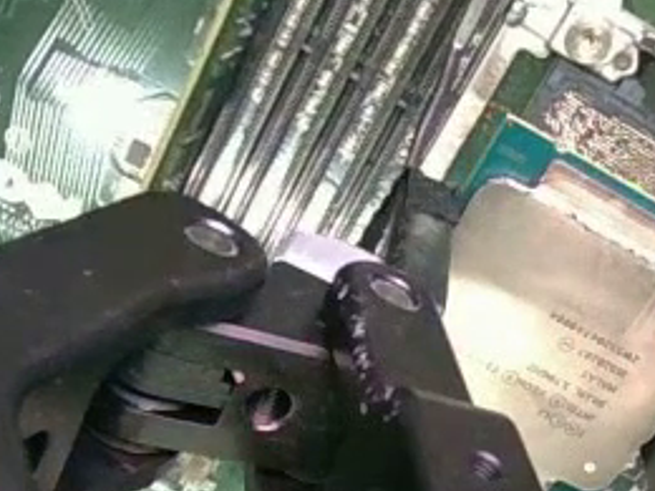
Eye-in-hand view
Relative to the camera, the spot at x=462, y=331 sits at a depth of 14.5 centimeters.
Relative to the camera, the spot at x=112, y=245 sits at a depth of 10.3 centimeters.
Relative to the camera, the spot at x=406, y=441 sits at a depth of 8.6 centimeters.
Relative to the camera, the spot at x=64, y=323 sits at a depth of 8.9 centimeters.
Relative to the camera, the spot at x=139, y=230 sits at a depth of 10.7 centimeters.
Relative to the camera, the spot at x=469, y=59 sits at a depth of 19.5 centimeters.
